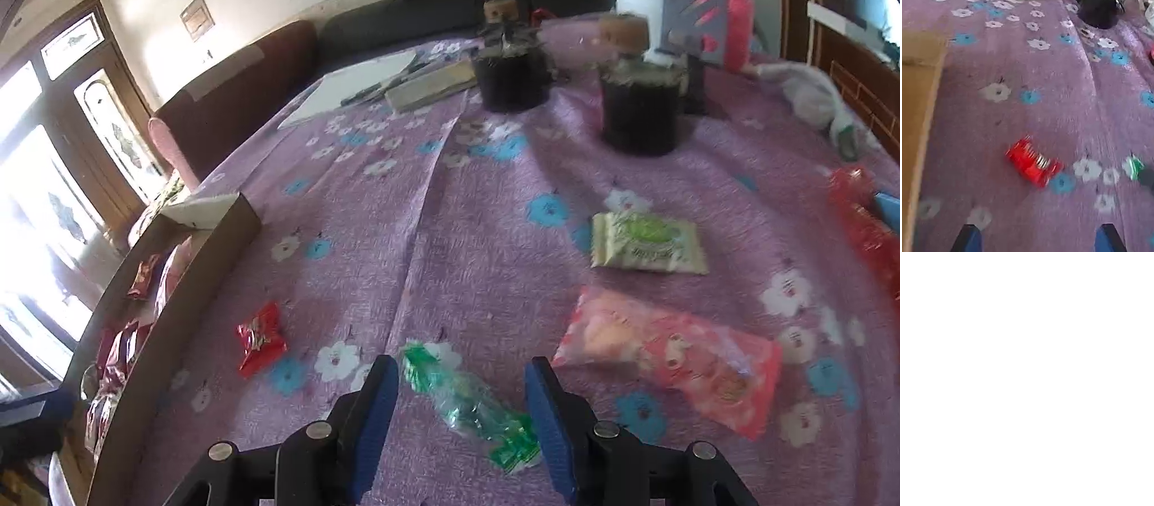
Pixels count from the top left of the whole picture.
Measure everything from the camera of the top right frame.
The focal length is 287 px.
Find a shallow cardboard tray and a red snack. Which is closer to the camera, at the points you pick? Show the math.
Shallow cardboard tray: pixel (922, 150), depth ~ 18.0 cm
Red snack: pixel (1033, 162), depth ~ 22.5 cm
Comparison: 18.0 < 22.5
Closer to the camera: shallow cardboard tray
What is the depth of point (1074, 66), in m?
0.313
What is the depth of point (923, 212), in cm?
19.5
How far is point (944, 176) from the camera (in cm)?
21.4
